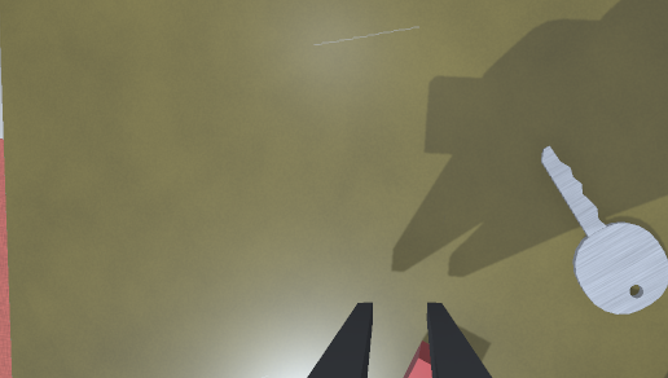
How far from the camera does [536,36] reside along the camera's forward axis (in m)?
0.149

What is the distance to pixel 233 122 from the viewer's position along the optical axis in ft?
0.573

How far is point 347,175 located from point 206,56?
0.064 m

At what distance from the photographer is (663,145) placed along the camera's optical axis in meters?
0.141

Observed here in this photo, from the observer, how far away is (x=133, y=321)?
0.186m

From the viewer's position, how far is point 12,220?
7.72 inches

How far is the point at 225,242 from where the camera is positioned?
0.177 metres

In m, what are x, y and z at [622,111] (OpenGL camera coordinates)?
(0.089, 0.024, -0.144)

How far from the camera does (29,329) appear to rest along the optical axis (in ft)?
0.642

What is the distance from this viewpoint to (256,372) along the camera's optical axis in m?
0.176

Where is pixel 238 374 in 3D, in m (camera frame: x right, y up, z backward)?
(-0.030, -0.061, -0.177)
